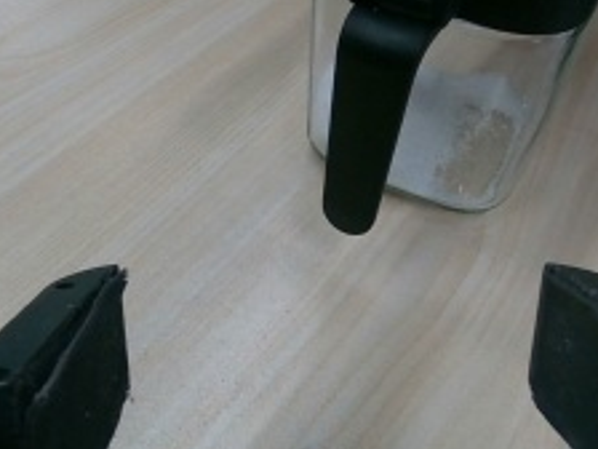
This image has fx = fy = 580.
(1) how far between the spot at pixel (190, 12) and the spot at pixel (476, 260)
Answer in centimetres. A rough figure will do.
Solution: Roughly 18 cm.
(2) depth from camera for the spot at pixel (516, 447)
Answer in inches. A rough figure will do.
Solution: It's about 6 in away.
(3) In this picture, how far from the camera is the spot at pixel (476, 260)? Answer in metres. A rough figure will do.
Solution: The camera is 0.18 m from the spot at pixel (476, 260).
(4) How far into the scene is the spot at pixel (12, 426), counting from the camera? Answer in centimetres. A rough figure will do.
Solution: The camera is 6 cm from the spot at pixel (12, 426).
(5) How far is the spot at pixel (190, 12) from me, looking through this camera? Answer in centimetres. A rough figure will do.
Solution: I'd estimate 27 cm.
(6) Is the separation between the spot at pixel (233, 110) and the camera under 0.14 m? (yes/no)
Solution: No
